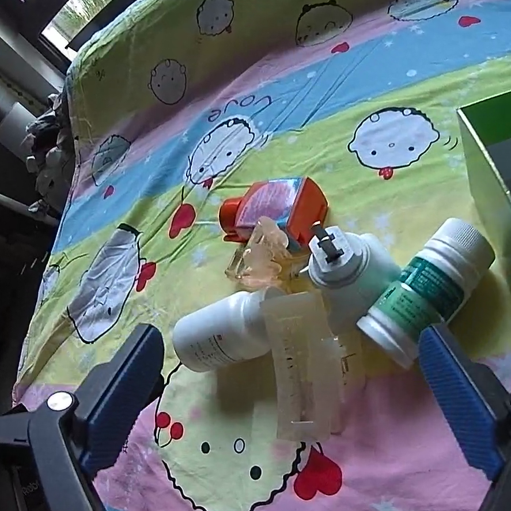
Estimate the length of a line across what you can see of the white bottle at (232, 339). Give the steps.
Physical span ≈ 4.1 cm
Edge pixels: (222, 300), (239, 361)
Apparent span = √((239 - 222)² + (361 - 300)²) = 63 px
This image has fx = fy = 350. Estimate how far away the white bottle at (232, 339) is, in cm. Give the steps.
Depth = focal length × physical span / apparent span = 350 × 4.1 / 63 = 22.8 cm
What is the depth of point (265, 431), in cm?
20.4
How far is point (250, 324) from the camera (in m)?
0.206
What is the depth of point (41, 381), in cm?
37.8
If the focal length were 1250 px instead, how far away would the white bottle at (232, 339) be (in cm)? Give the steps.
Depth = focal length × physical span / apparent span = 1250 × 4.1 / 63 = 81.3 cm
